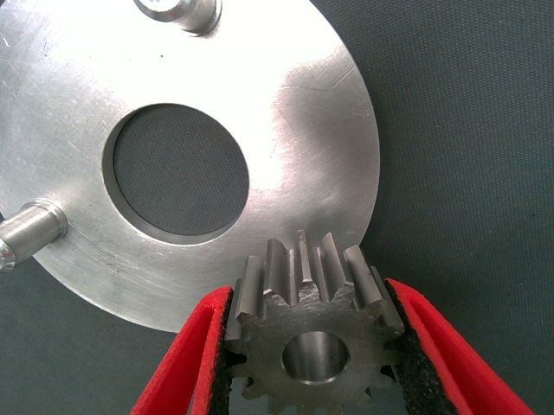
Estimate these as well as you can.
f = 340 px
Input: Can you tell if point (209, 239) is closer to the camera than the disc at (302, 111)? Reply YES or NO.
Output: NO
Input: Can you tell if point (455, 62) is closer to the camera than point (330, 311)? Reply YES or NO.
Output: NO
Input: Can you tell if point (296, 326) is closer to the camera than point (482, 37)? Reply YES or NO.
Output: YES
Input: What depth does the camera see point (366, 237) at? A rough figure will do.
Output: The z-distance from the camera to point (366, 237) is 13 cm.
Input: What depth does the camera see point (431, 174) at? A rough figure will do.
Output: Point (431, 174) has a depth from the camera of 12 cm.
Input: Give me the direct distance from the disc at (302, 111) to point (330, 311). A rough figure will do.
Output: As the crow flies, the disc at (302, 111) to point (330, 311) is 6 cm.
Input: Give the 3D distance separating point (431, 174) and point (482, 37). A rough figure will do.
Output: In the real scene, point (431, 174) and point (482, 37) are separated by 4 cm, point to point.
